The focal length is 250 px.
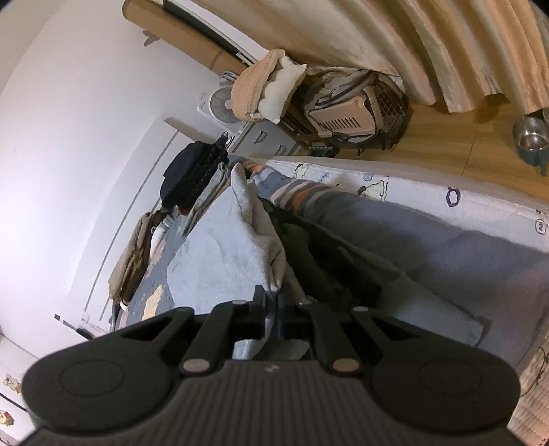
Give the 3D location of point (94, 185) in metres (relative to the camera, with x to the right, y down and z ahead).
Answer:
(-1.306, -0.330, 1.526)

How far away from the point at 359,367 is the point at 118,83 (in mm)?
2091

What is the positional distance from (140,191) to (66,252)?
0.847 meters

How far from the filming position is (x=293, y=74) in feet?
3.303

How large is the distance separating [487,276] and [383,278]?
98 millimetres

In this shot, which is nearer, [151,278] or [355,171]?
[355,171]

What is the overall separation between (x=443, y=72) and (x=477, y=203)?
54.3cm

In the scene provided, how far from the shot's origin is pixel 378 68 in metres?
0.727

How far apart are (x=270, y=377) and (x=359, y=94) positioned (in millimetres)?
987

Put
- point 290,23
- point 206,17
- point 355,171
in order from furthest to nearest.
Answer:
1. point 206,17
2. point 290,23
3. point 355,171

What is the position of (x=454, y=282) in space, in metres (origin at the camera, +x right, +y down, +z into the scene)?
(0.139, 0.040, 0.155)

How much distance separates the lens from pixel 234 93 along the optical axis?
51.55 inches

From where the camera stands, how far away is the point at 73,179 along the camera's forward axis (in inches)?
57.31

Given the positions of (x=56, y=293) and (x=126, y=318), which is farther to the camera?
(x=56, y=293)

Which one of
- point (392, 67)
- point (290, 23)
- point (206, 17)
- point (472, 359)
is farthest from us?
point (206, 17)

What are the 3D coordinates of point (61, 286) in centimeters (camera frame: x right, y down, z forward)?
(-180.5, 48.9, 159.6)

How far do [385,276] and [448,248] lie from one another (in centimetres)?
6.4

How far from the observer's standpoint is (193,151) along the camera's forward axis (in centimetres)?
65.6

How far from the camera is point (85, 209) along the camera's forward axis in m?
1.539

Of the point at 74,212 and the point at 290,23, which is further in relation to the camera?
the point at 74,212

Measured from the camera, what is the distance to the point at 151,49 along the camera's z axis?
1.401m

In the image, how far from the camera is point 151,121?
1.567m

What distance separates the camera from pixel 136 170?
1.595 meters
